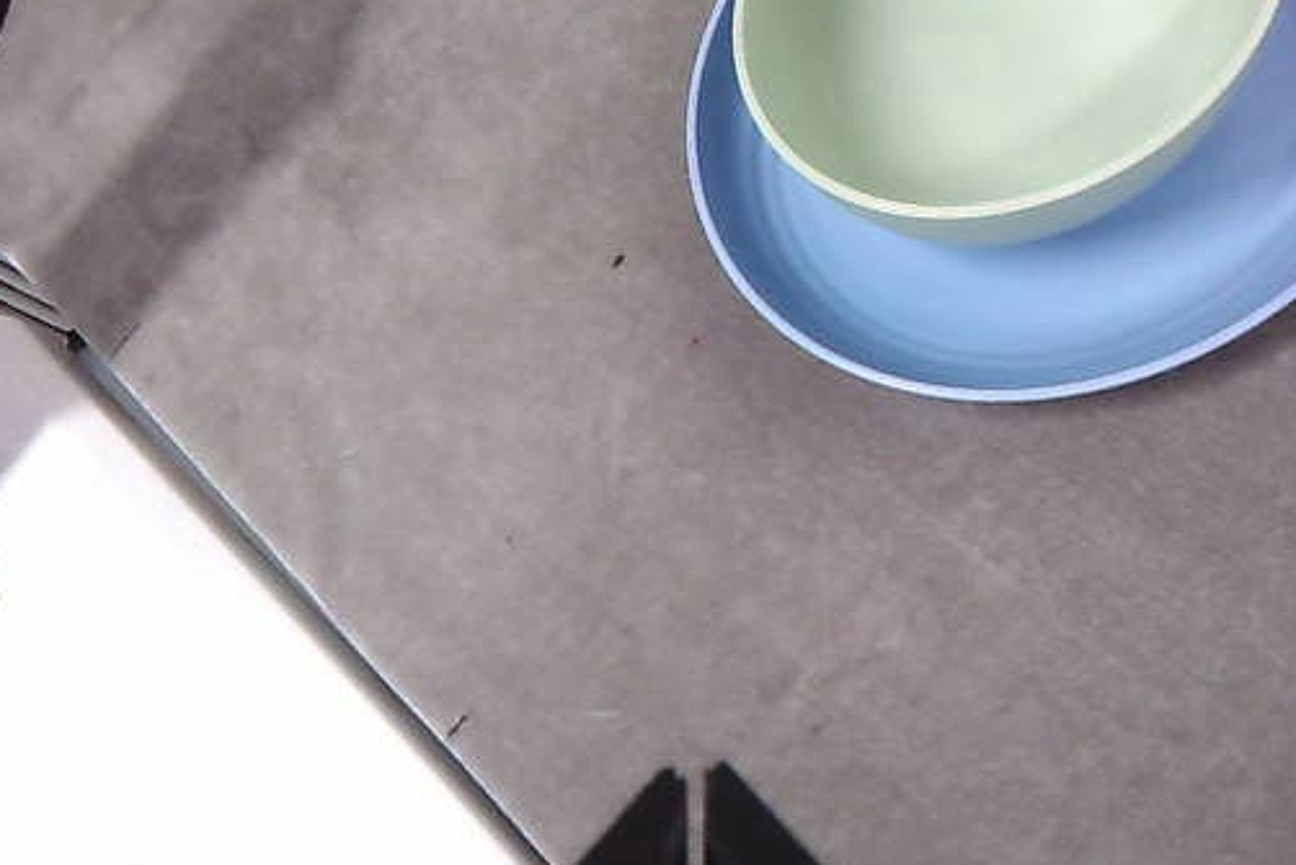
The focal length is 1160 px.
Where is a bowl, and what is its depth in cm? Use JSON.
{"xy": [982, 76], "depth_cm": 34.8}
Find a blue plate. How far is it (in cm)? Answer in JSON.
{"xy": [1113, 303], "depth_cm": 31.8}
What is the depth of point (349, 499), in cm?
39.9
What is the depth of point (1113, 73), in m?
0.33
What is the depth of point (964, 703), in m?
0.31
